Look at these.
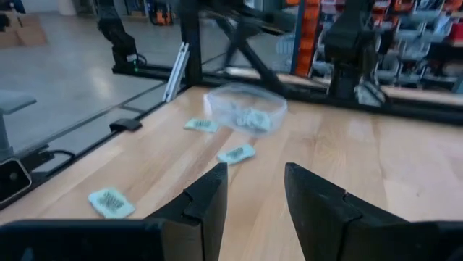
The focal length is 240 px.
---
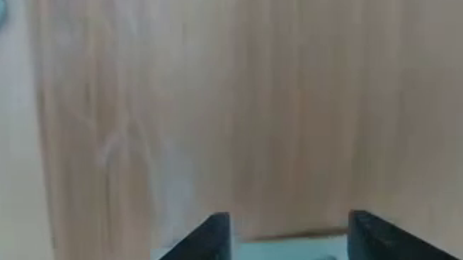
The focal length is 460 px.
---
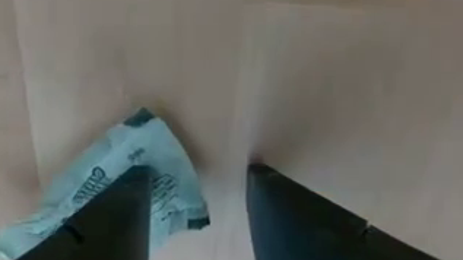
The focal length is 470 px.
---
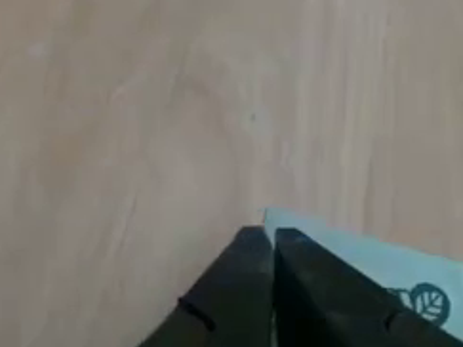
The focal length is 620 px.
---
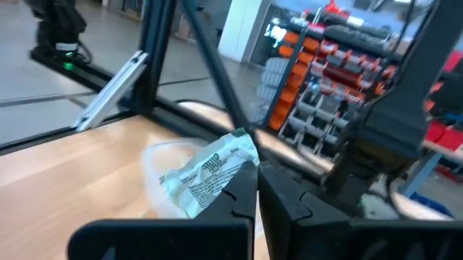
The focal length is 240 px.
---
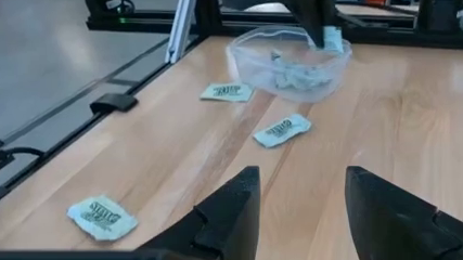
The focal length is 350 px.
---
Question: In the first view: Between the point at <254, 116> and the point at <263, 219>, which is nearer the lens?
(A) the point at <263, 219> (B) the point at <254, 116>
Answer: A

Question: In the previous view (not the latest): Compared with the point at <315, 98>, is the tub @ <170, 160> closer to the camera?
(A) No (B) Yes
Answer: B

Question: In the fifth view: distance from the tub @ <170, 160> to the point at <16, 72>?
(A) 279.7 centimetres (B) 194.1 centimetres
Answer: A

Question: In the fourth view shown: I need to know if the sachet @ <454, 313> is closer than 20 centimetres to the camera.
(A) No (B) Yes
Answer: B

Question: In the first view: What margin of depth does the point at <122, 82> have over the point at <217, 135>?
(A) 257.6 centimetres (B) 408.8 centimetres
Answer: A

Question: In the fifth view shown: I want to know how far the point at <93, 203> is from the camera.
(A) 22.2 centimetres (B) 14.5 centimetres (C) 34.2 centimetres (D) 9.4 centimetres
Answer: A

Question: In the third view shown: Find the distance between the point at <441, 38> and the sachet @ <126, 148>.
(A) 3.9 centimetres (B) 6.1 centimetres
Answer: B

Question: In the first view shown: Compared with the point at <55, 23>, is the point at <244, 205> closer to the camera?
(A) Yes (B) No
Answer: A

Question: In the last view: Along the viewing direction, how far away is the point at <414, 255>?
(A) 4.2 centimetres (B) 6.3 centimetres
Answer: B

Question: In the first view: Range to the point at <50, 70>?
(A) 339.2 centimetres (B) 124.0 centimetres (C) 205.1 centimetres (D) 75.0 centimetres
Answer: A

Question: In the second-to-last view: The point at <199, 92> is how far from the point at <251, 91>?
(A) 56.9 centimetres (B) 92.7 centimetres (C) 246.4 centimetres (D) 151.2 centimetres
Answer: B

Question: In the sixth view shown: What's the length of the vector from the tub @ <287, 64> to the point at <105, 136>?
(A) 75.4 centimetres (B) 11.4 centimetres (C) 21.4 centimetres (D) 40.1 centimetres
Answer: C

